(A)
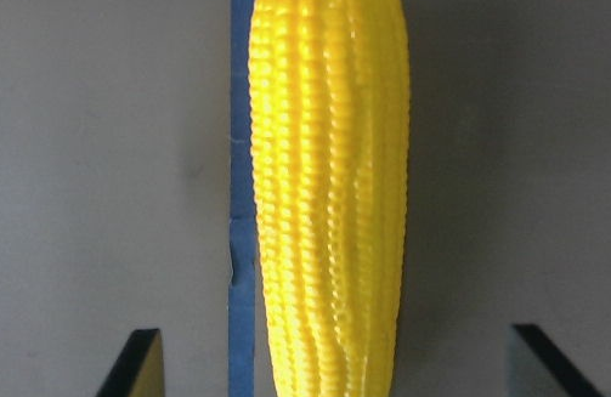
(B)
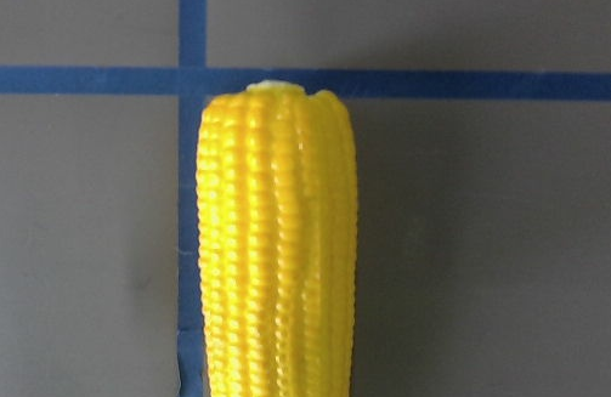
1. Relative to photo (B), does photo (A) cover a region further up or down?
down
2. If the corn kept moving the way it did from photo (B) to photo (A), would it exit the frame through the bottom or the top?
the top
